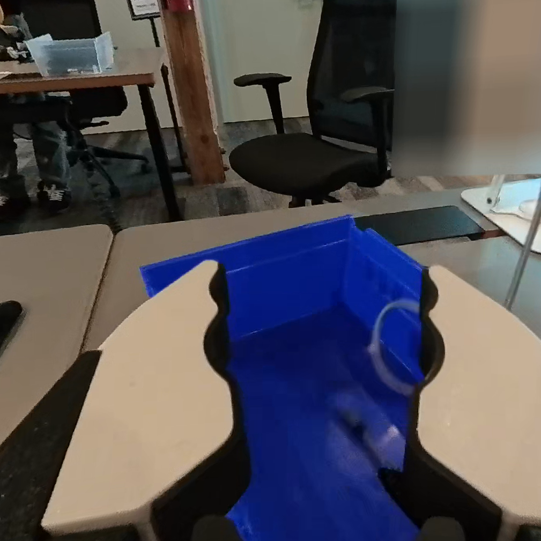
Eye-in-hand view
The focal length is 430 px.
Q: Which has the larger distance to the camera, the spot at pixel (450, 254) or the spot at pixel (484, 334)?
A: spot at pixel (450, 254)
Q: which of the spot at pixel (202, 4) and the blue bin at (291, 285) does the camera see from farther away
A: spot at pixel (202, 4)
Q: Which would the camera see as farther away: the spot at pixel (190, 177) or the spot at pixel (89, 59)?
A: spot at pixel (190, 177)
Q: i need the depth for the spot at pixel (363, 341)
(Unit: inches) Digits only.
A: 16.7
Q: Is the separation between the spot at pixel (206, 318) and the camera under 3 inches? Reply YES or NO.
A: NO.
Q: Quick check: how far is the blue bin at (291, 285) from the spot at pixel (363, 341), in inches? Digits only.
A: 3.7
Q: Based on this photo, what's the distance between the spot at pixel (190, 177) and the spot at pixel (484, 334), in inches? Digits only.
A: 112.3
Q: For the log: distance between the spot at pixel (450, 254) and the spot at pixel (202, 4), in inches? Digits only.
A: 139.1
